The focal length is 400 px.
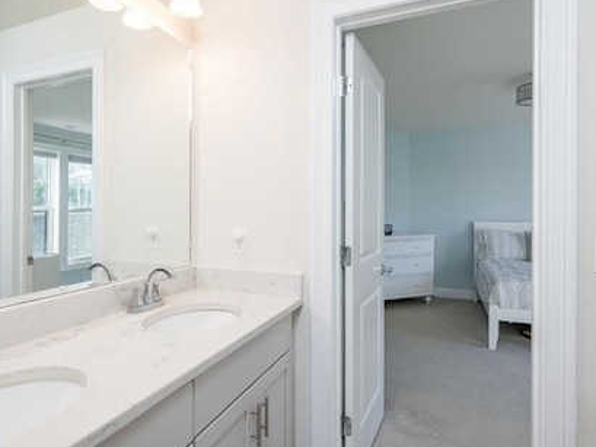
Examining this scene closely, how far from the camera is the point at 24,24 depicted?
3.90 feet

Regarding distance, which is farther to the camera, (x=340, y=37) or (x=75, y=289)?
(x=340, y=37)

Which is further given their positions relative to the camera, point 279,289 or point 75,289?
point 279,289

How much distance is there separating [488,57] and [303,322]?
260 centimetres

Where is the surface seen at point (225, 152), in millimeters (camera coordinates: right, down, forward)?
(-341, -331, 1793)

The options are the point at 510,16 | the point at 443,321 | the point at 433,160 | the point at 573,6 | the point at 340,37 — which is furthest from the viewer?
the point at 433,160

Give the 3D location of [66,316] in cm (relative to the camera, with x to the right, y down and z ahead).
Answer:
(-75, 30, 124)

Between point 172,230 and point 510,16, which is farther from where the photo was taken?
point 510,16

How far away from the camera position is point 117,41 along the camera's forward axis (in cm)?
152

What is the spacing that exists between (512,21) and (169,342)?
2.70m

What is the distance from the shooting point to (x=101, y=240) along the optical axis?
149cm

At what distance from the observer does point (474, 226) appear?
5440mm

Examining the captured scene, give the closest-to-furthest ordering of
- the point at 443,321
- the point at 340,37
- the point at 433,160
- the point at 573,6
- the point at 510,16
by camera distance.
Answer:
the point at 573,6, the point at 340,37, the point at 510,16, the point at 443,321, the point at 433,160

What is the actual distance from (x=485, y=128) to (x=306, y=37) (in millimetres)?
4533

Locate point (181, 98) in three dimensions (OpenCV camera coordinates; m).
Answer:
(-0.55, -0.59, 1.80)

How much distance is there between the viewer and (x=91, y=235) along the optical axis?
1447 millimetres

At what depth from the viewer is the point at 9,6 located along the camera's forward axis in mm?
1146

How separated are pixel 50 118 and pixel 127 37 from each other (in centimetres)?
51

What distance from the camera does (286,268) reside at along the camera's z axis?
172cm

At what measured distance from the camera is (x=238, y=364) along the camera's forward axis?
1.24 meters

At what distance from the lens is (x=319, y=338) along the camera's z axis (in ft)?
5.49

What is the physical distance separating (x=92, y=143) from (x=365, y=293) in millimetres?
1361

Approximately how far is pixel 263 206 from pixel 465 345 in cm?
280
